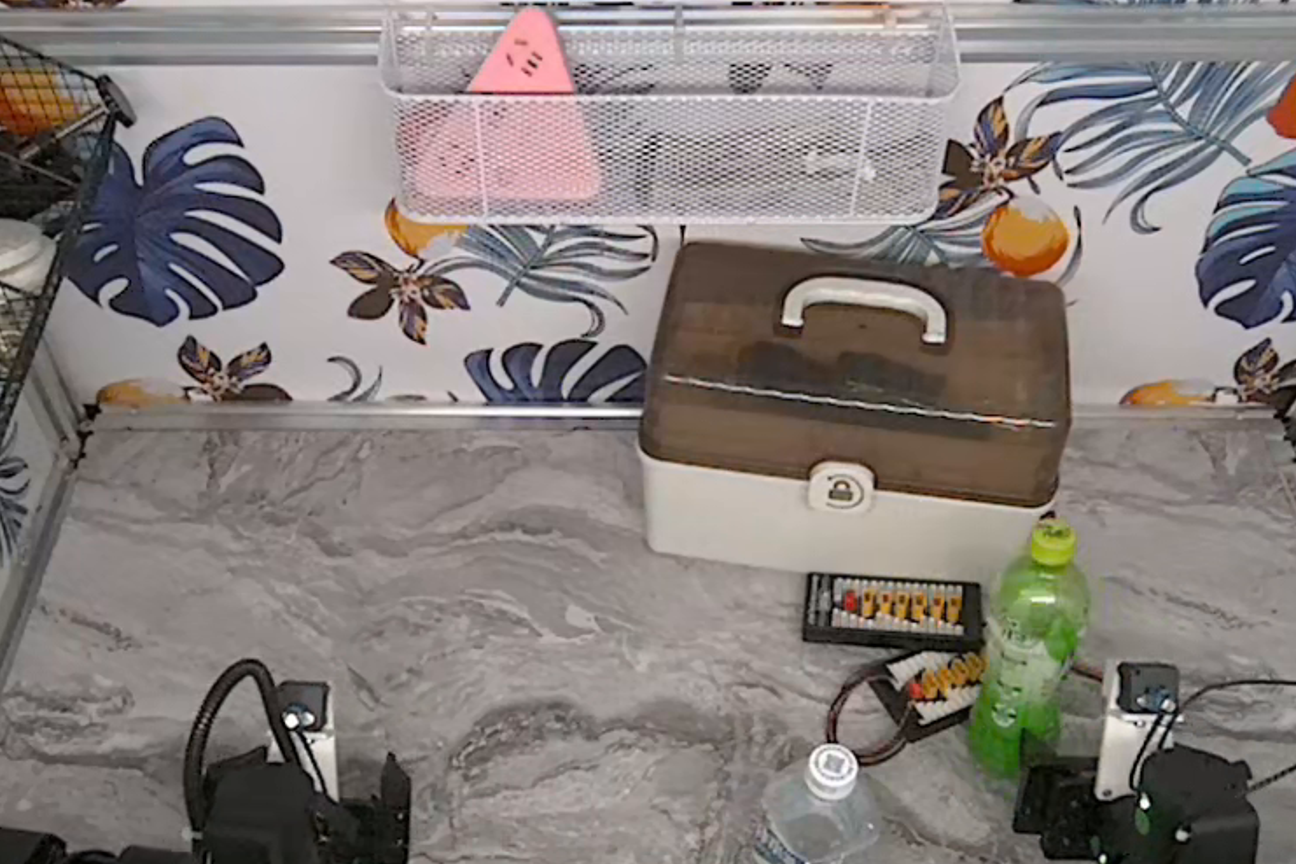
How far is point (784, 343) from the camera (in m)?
1.022
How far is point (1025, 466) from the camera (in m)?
0.993
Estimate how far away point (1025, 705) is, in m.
0.941
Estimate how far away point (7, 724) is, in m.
1.029
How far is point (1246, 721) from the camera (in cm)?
103.5
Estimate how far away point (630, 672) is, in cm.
106.0
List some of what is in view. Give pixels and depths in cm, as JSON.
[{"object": "clear plastic water bottle", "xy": [808, 845], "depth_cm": 82.0}, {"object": "pink triangle card", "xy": [516, 139], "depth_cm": 89.1}]
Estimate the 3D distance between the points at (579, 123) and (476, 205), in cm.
9.7
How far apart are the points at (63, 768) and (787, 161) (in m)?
0.721
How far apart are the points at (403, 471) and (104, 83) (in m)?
0.410
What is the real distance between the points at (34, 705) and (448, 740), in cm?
33.7
